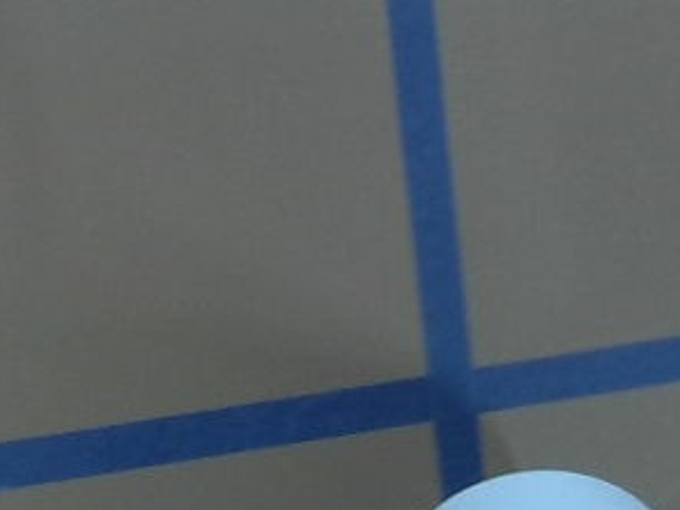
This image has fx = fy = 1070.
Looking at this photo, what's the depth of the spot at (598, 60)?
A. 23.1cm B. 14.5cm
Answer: A.
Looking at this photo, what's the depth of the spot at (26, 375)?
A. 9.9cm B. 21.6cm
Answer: B.
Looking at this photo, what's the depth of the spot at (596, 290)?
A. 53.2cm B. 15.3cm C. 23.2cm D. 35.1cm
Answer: C.
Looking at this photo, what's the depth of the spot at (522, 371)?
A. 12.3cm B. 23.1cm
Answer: B.
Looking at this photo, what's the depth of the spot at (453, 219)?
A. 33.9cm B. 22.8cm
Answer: B.
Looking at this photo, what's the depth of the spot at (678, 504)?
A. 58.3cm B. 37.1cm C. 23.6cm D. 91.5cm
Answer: C.
